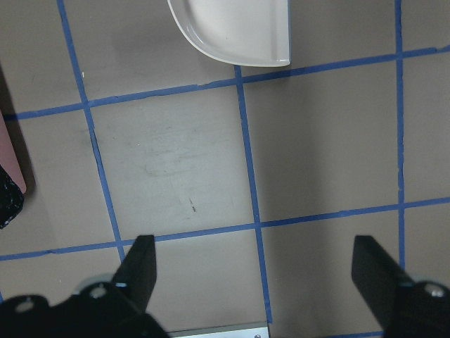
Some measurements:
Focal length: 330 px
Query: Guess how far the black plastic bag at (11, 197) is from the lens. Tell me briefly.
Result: 44.5 centimetres, roughly.
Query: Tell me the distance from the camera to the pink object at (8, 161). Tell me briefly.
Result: Looks like 49.5 centimetres.
